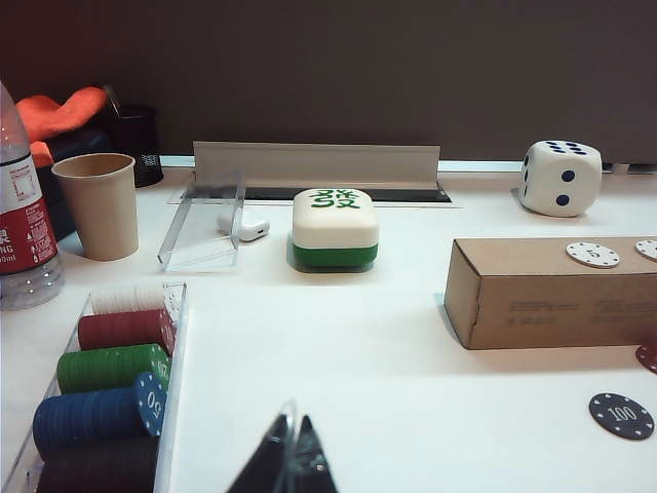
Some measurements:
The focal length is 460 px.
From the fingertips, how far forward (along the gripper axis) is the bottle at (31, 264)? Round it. 27 cm.
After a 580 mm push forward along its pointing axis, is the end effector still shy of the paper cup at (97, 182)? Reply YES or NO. NO.
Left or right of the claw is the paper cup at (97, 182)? Left.
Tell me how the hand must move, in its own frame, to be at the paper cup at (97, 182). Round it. Left by 22 cm, down by 8 cm and forward by 34 cm.
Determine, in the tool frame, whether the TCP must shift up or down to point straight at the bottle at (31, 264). Down.
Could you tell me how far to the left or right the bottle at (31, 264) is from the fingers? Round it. Left by 25 cm.
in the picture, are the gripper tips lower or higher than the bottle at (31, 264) Lower.
